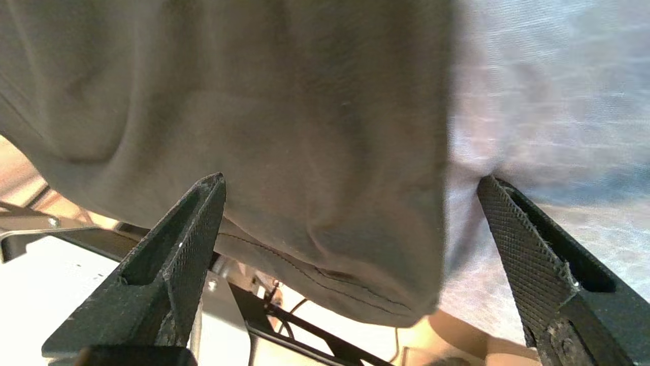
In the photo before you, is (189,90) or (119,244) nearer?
(189,90)

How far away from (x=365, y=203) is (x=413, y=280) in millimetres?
41

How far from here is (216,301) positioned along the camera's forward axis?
281mm

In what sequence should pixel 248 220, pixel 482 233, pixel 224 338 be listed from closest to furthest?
pixel 482 233 → pixel 248 220 → pixel 224 338

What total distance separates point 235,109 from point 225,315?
19.4 cm

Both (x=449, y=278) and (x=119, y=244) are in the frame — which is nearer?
(x=449, y=278)

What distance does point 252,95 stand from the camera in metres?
0.139

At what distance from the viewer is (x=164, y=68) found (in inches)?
6.06

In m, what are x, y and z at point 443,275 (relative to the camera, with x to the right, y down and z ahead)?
(0.048, 0.037, 0.135)

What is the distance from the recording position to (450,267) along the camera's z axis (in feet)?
0.435

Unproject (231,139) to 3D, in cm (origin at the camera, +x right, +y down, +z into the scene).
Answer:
(-4.6, -2.2, 15.6)

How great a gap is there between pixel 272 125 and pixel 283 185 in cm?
2.8

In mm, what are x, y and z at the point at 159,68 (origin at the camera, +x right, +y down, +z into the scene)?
(-80, -55, 154)

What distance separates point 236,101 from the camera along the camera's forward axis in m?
0.145

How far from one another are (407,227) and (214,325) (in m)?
0.211

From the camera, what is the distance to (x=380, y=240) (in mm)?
137

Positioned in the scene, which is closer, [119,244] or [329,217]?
[329,217]

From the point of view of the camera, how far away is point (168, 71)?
15.4 centimetres

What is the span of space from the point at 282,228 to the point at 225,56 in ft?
0.269

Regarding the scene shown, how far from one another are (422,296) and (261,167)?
0.093 m

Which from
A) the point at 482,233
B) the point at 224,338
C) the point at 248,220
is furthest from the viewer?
the point at 224,338

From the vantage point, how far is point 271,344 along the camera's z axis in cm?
26.4

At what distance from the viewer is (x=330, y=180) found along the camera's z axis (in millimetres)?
137
